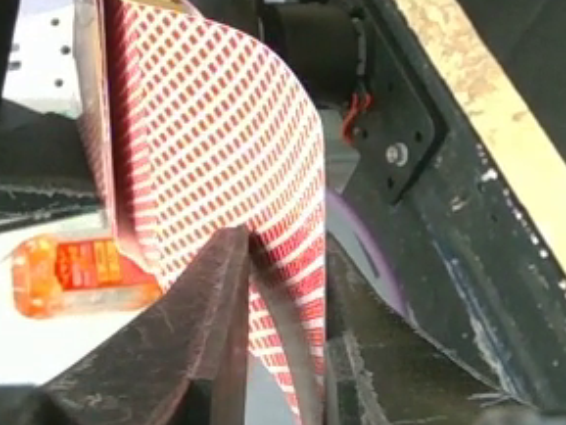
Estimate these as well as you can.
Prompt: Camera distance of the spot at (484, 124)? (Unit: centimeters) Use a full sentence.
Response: Seen from the camera, the spot at (484, 124) lies at a depth of 44.2 cm.

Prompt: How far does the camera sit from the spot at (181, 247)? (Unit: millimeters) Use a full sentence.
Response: Measured from the camera, the spot at (181, 247) is 185 mm away.

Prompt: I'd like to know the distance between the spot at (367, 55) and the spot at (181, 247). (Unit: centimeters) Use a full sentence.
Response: The Euclidean distance from the spot at (367, 55) to the spot at (181, 247) measures 35.9 cm.

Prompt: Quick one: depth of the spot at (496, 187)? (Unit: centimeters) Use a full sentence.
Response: Seen from the camera, the spot at (496, 187) lies at a depth of 43.3 cm.

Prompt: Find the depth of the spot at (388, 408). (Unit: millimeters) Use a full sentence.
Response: The spot at (388, 408) sits 74 mm from the camera.

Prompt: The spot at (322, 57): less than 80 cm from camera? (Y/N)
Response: Y

